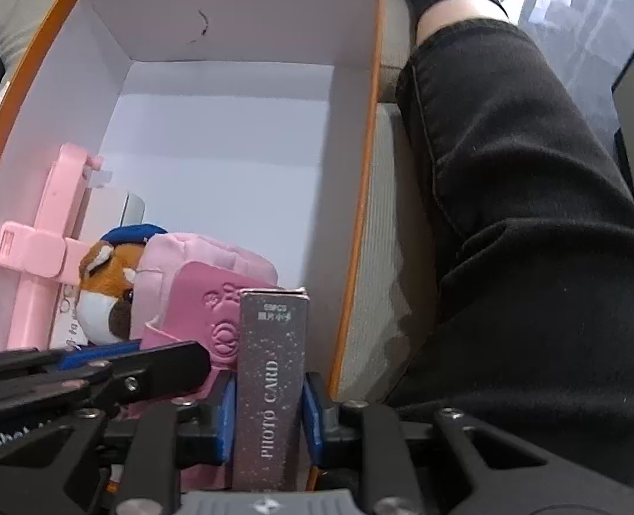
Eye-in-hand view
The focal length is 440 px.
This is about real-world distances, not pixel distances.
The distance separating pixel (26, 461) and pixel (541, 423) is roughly 15.6 centimeters.
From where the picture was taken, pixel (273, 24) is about 28.1 centimeters away.
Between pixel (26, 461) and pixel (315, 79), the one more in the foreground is pixel (26, 461).
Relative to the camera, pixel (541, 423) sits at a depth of 13.4 centimeters.
